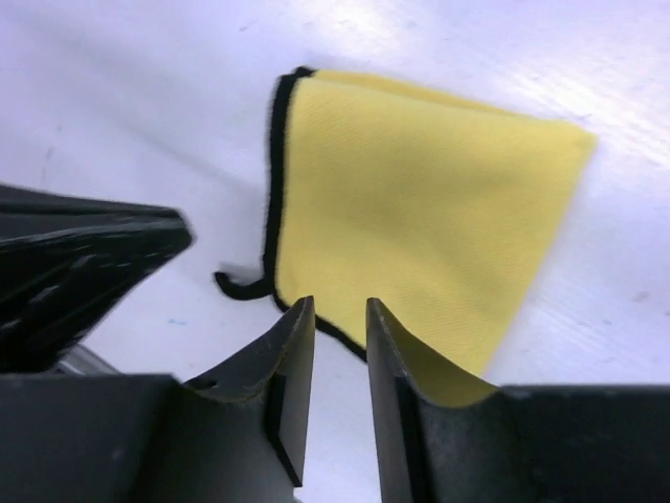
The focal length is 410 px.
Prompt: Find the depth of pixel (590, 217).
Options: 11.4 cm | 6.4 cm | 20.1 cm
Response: 20.1 cm

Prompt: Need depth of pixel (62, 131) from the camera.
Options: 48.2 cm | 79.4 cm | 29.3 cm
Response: 29.3 cm

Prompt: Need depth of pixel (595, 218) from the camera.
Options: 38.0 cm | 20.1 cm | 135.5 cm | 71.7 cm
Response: 20.1 cm

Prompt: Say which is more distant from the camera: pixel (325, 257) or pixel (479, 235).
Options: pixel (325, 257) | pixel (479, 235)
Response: pixel (325, 257)

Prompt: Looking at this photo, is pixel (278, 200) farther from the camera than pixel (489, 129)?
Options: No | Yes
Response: Yes

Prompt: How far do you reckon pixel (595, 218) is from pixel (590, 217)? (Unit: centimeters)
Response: 0.2 cm

